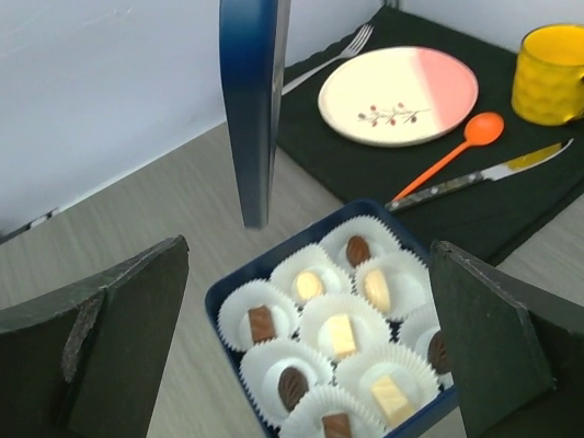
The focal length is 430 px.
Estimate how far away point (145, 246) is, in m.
0.492
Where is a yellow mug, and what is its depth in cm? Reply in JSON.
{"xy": [560, 87], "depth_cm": 45.8}
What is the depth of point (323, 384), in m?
0.337
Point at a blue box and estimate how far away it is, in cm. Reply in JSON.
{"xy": [400, 437], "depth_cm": 28.5}
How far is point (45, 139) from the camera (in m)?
0.563
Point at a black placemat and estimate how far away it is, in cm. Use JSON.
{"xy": [488, 218], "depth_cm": 42.7}
